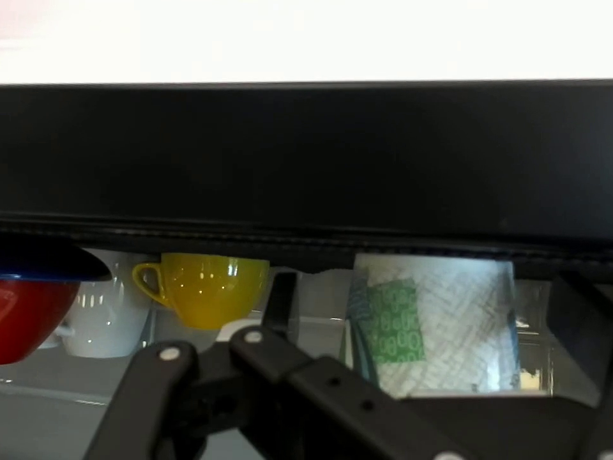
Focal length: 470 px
Find the distance between the spot at pixel x=278, y=240 and the camera. Use inches.

6.6 in

Which lies at a shorter distance from the camera: the spot at pixel x=219, y=351 or the spot at pixel x=435, y=179?

the spot at pixel x=219, y=351

Which lies at a shorter distance from the camera: the spot at pixel x=401, y=322 or the spot at pixel x=553, y=393?

the spot at pixel x=401, y=322

Distance to the spot at pixel x=435, y=269 exceeds distance to the spot at pixel x=612, y=233 by how much? Use inches.

1.2 in

What distance separates the spot at pixel x=219, y=351 from the spot at pixel x=401, y=322? Use inches.

2.7 in

